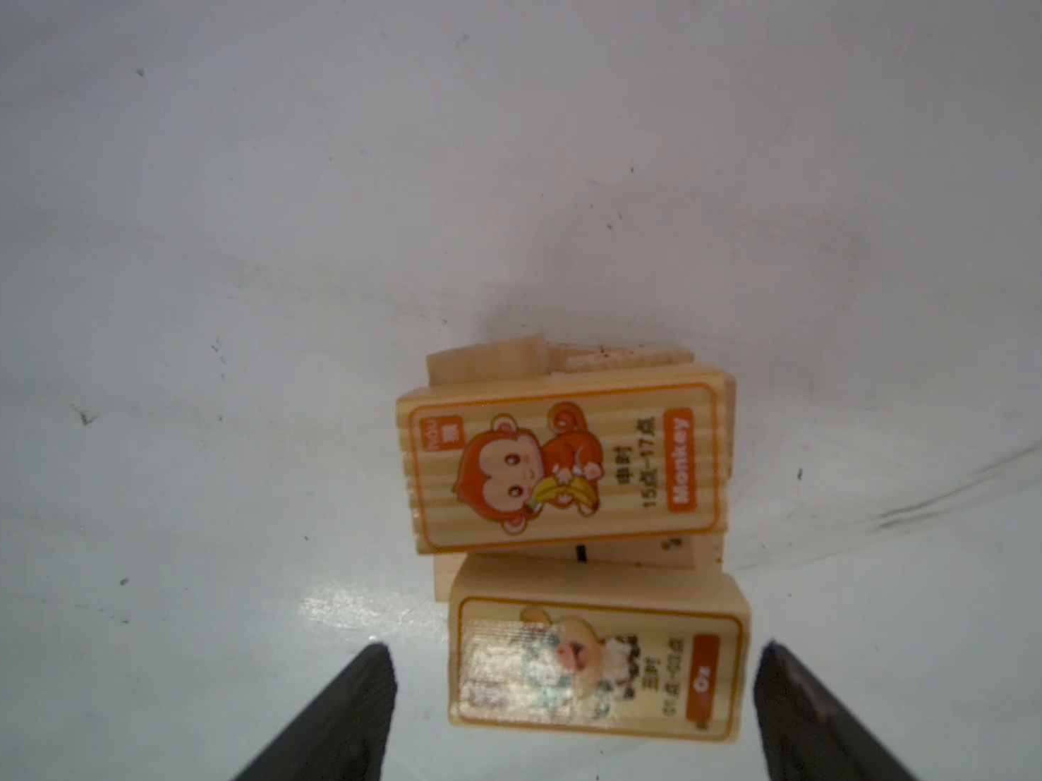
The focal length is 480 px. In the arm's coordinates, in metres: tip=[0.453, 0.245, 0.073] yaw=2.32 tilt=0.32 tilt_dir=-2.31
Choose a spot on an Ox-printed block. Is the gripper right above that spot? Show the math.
Ox-printed block: pixel (596, 667)
Spot straight below the gripper: (566, 669)
Gap right in the image ≈ 0.006 m
Gap up in the image ≈ 0.001 m
Image right, in the arm's axes = (cos(yaw), sin(yaw)) = (cos(2.32), sin(2.32)) = (-0.681, 0.732)
Image up, in the arm's axes = (-sin(yaw), cos(yaw)) = (-0.732, -0.681)
Move = gap right * image right + gap up * image up = 0.006 * (-0.681, 0.732) + 0.001 * (-0.732, -0.681) = (-0.005, 0.004) m
New position = tip + move = (0.453, 0.245) + (-0.005, 0.004) = (0.448, 0.249) m
Distance to move = sqrt((-0.005)^2 + 0.004^2) = 0.006 m
Lined up (within 0.02 m)? 0.006 < 0.02, so yes
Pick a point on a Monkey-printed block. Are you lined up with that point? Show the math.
Monkey-printed block: pixel (564, 470)
Spot straight below the gripper: (566, 669)
Gap right in the image ≈ 0.000 m
Gap up in the image ≈ 0.040 m
Image right, in the arm's axes = (cos(yaw), sin(yaw)) = (cos(2.32), sin(2.32)) = (-0.681, 0.732)
Image up, in the arm's axes = (-sin(yaw), cos(yaw)) = (-0.732, -0.681)
Move = gap right * image right + gap up * image up = 0.000 * (-0.681, 0.732) + 0.040 * (-0.732, -0.681) = (-0.029, -0.027) m
New position = tip + move = (0.453, 0.245) + (-0.029, -0.027) = (0.424, 0.218) m
Distance to move = sqrt((-0.029)^2 + (-0.027)^2) = 0.040 m
Lined up (within 0.02 m)? 0.040 >= 0.02, so no
